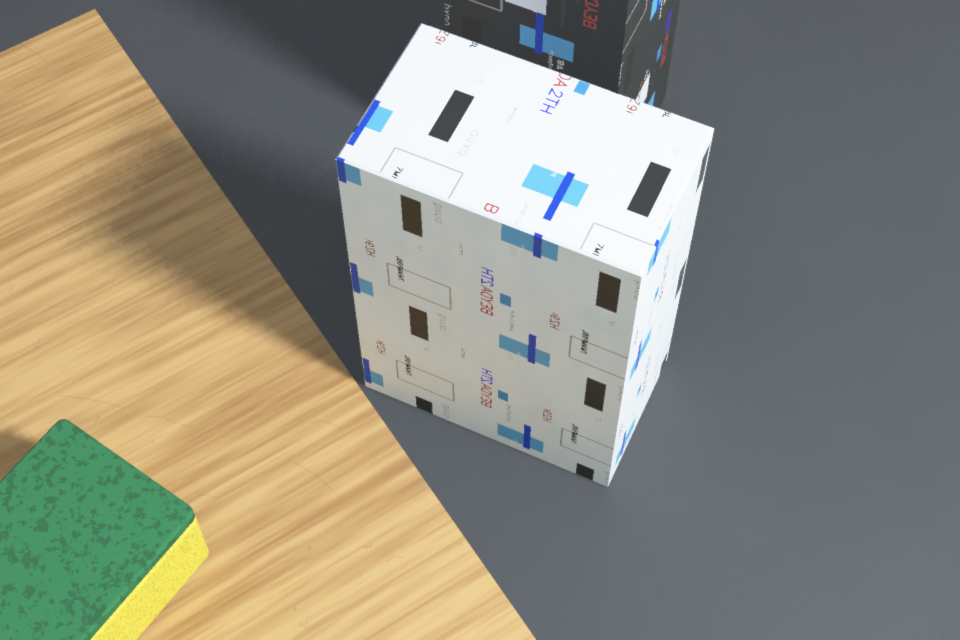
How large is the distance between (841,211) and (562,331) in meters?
0.20

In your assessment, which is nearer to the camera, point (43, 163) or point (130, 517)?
point (130, 517)

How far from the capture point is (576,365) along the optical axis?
21.33 inches

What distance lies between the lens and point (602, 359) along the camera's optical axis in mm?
531

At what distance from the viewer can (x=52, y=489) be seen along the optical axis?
566 mm

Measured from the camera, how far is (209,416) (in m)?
0.62

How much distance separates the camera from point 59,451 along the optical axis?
1.880 feet

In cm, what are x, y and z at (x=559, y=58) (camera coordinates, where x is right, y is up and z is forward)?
(3.0, 9.7, 59.8)

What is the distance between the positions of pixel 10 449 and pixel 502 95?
0.808 ft

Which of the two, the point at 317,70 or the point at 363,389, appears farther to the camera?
the point at 317,70

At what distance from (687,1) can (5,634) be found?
0.41 m

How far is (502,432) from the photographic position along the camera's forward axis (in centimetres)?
61.0

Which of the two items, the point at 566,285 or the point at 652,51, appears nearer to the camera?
the point at 566,285

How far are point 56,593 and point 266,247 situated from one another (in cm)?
17.9

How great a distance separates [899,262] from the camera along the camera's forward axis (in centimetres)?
66.0

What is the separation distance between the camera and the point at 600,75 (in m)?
0.60

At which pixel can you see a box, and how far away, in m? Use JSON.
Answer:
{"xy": [518, 247], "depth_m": 0.497}

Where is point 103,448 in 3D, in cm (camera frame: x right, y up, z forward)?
(-13.4, -4.6, 57.4)
